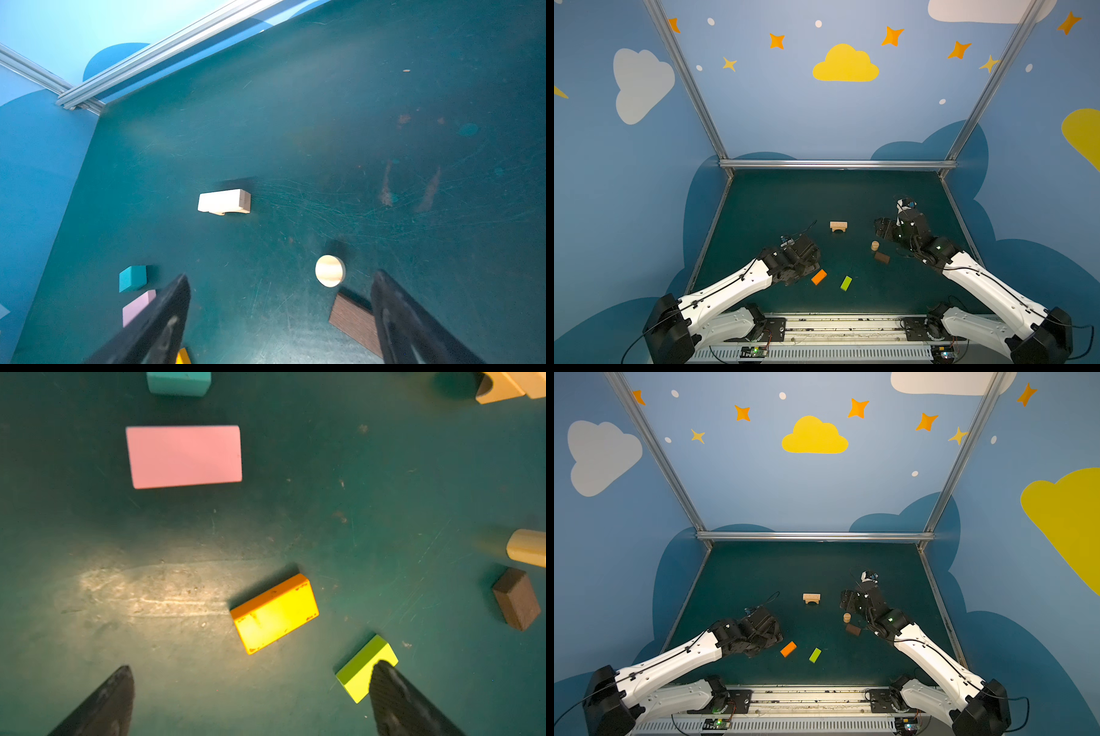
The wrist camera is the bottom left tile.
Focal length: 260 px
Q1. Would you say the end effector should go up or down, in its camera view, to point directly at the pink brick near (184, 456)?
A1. up

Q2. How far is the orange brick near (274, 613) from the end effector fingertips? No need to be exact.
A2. 9 centimeters

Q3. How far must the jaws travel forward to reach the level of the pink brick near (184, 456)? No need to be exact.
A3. 8 centimeters

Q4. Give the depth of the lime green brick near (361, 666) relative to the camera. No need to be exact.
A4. 22 centimeters

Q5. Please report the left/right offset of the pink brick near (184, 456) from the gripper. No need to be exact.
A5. left: 3 centimeters

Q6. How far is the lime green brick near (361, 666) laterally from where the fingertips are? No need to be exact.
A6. right: 9 centimeters

